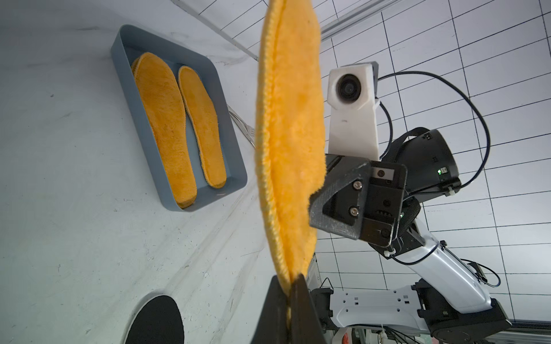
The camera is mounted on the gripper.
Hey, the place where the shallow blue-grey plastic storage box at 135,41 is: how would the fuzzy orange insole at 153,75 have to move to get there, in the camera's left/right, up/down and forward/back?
19 mm left, 42 mm up and 15 mm back
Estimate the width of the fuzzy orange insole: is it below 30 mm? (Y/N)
N
